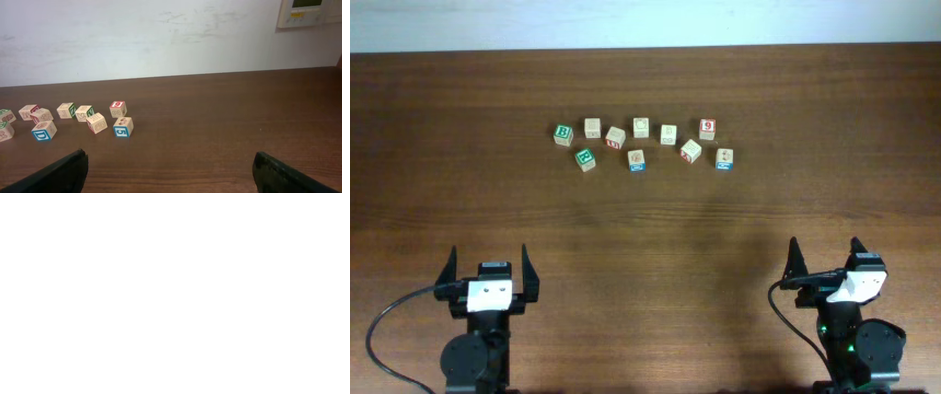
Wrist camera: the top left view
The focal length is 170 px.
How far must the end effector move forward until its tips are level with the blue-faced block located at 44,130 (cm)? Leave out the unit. 22.6
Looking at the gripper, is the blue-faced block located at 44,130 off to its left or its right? left
